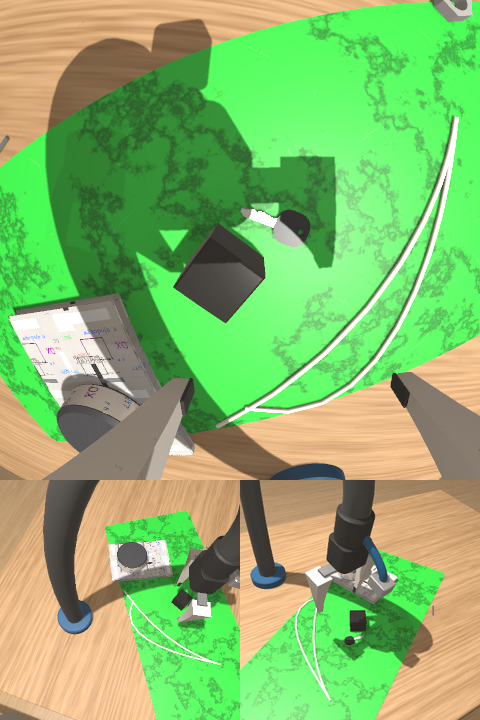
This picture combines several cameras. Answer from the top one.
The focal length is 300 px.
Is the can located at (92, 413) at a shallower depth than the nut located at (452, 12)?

No.

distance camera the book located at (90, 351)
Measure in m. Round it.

0.21

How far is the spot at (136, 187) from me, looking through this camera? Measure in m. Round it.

0.18

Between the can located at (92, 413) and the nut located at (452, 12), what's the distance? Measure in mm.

383

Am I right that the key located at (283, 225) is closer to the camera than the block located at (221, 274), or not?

No.

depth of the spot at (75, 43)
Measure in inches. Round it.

6

